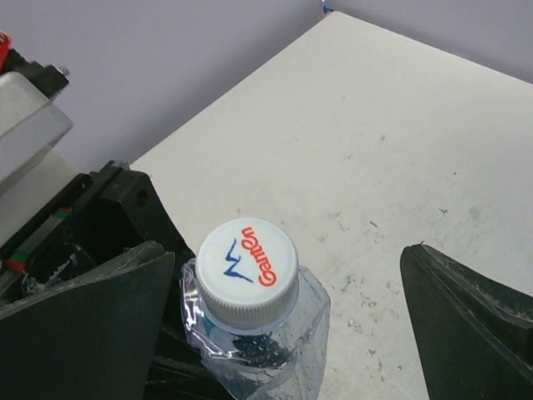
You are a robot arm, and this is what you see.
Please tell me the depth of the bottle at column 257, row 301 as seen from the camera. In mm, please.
121 mm
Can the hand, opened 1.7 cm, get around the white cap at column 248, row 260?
nope
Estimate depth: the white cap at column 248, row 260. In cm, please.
13 cm
